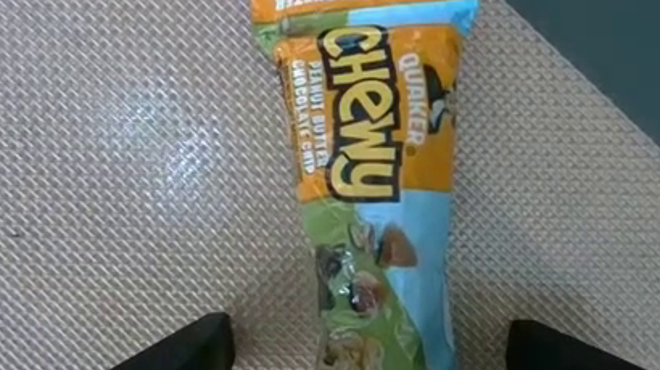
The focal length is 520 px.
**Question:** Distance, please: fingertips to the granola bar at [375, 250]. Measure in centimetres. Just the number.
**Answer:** 2.4

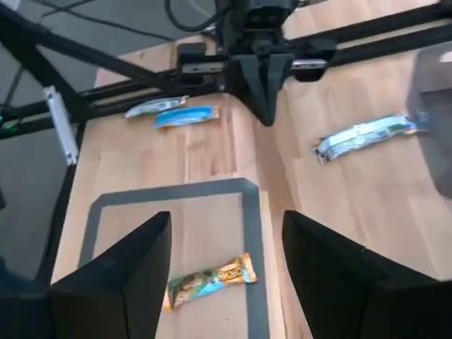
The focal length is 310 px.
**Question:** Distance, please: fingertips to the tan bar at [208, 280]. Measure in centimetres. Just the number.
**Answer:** 32.9

